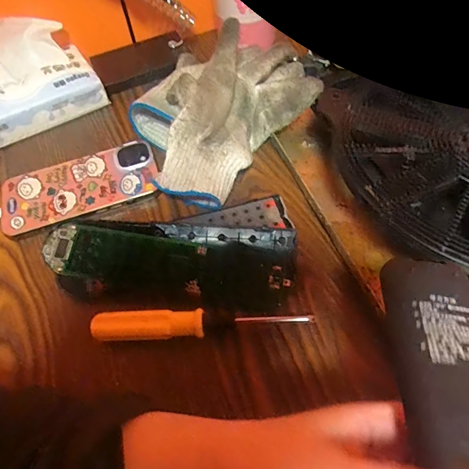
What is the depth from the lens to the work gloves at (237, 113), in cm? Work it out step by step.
Opposite edges: (284, 45), (157, 189)
True size across the line of sight ≈ 18.0 cm
Size in the image = √((284 − 157)² + (189 − 45)²) = 192 px
Focal length ≈ 370 px
Distance = focal length × true size ÷ size in the image = 370 × 18.0 ÷ 192 = 34.7 cm
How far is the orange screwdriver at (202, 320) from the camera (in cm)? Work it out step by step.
Opposite edges: (90, 328), (313, 317)
True size across the line of sight ≈ 16.2 cm
Size in the image = √((313 − 90)² + (328 − 317)²) = 223 px
Distance = focal length × true size ÷ size in the image = 370 × 16.2 ÷ 223 = 26.9 cm
